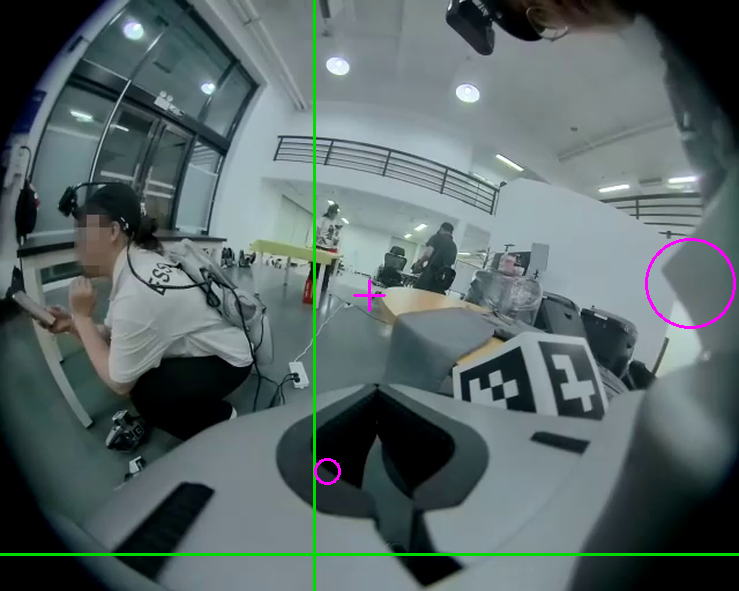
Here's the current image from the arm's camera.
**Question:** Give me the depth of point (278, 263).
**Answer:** About 5.05 meters.

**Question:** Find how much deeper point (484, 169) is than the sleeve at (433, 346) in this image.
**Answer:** About 4.65 meters.

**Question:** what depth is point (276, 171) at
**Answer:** About 3.69 meters.

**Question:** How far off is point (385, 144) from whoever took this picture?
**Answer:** About 3.63 meters.

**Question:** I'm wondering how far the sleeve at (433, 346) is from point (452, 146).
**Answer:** About 5.71 meters.

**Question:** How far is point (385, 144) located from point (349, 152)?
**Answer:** About 0.94 meters.

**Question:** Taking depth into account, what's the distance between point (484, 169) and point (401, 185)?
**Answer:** About 4.14 meters.

